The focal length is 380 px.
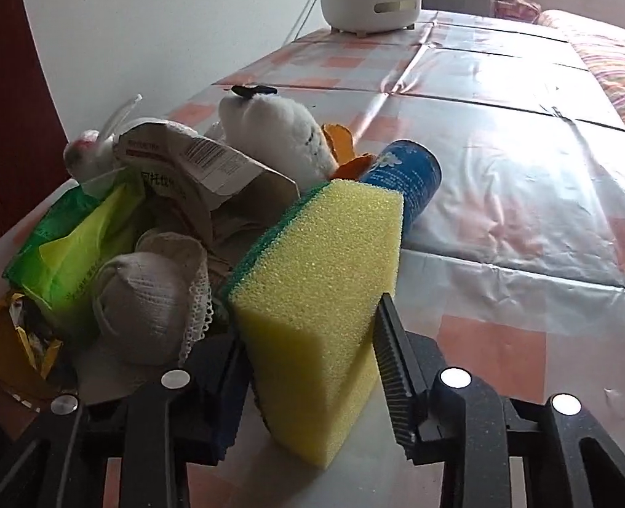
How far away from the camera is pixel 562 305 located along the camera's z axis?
0.17 meters

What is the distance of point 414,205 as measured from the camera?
0.20m

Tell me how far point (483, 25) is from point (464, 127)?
615 mm

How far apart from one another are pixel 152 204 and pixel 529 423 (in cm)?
24.2

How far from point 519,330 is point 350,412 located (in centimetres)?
9.7

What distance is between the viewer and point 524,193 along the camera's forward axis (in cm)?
24.3

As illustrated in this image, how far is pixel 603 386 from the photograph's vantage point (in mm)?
132

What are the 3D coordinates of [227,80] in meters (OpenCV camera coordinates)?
(-0.125, -0.250, 0.500)

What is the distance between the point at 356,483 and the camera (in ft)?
0.42

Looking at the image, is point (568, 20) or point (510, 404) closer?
point (510, 404)

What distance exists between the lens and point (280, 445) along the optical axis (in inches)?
5.60

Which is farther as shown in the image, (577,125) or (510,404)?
(577,125)

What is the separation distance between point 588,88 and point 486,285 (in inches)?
17.55

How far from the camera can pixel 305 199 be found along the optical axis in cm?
11.1

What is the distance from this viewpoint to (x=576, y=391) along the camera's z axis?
13.5 centimetres

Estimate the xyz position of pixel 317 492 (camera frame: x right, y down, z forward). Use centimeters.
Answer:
(0.2, 9.3, 12.6)

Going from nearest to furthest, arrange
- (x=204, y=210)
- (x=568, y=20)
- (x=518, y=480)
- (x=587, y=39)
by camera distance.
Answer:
1. (x=518, y=480)
2. (x=204, y=210)
3. (x=587, y=39)
4. (x=568, y=20)
